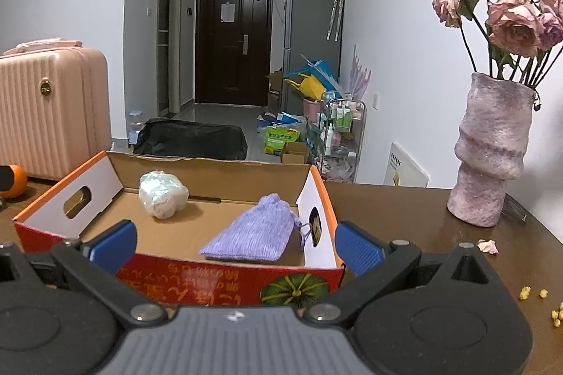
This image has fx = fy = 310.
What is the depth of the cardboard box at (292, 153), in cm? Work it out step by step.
Physical size: about 19.9 cm
Edges: (281, 153), (308, 153)
Size in pixels = 308 - 281 = 27 px
Depth = focal length * physical size / size in pixels = 310 * 19.9 / 27 = 228.5 cm
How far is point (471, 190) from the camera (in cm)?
38.2
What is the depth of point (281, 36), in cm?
438.5
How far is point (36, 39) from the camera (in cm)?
255.2
